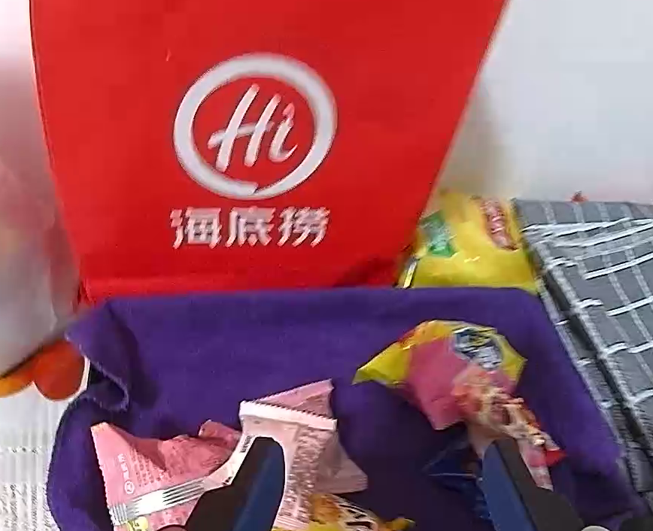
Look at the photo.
The distance from the camera to the spot at pixel (293, 26) comes out to 0.20 m.
Between the spot at pixel (2, 249) and the spot at pixel (445, 263), the one more in the foreground is the spot at pixel (2, 249).
Checking the spot at pixel (270, 480) against the spot at pixel (615, 76), the farther from the camera turns out to be the spot at pixel (615, 76).
